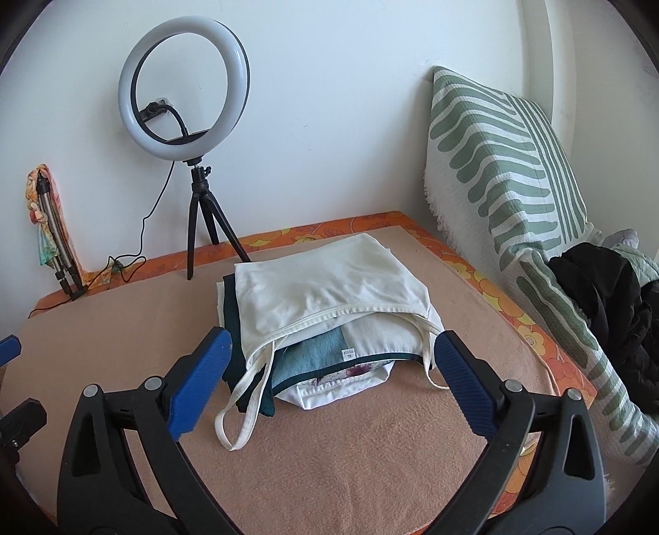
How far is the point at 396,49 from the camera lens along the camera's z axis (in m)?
0.436

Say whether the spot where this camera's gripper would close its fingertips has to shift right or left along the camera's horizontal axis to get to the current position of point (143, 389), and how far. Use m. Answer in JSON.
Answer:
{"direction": "left", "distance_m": 0.064}

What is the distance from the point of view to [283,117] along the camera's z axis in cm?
46.3

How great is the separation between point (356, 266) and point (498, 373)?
0.254 m

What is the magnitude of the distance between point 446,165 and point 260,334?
540 millimetres

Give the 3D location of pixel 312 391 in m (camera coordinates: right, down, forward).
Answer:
(-0.019, 0.138, 0.239)

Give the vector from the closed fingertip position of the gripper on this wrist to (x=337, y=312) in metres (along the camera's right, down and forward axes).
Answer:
(0.007, 0.024, 0.156)

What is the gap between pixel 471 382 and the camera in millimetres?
71

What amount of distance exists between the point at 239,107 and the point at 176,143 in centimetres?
13.6

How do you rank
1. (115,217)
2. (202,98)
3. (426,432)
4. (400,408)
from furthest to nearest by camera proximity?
(115,217), (202,98), (400,408), (426,432)

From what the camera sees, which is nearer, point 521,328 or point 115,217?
point 521,328

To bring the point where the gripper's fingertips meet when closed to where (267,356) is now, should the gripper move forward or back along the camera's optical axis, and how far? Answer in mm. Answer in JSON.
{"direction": "forward", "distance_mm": 108}

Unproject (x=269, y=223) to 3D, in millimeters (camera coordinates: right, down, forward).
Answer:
(-146, -84, 585)

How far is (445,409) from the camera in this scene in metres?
0.231

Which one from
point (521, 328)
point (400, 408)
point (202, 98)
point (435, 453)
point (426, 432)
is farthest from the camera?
point (202, 98)

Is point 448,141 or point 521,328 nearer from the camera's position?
point 521,328

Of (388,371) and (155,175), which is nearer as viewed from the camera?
(388,371)

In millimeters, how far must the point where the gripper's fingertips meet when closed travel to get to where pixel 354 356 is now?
147

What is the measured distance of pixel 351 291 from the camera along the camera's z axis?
0.301 m

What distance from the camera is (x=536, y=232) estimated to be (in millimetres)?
453

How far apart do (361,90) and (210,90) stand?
1.063 feet

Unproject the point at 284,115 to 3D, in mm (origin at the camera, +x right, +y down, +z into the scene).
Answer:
(-96, -300, 461)

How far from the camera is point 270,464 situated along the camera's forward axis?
7.38 inches

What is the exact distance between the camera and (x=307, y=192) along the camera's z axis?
1.891 ft

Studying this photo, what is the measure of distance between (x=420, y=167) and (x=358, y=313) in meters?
0.520

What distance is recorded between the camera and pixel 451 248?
54.8cm

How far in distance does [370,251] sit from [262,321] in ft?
0.615
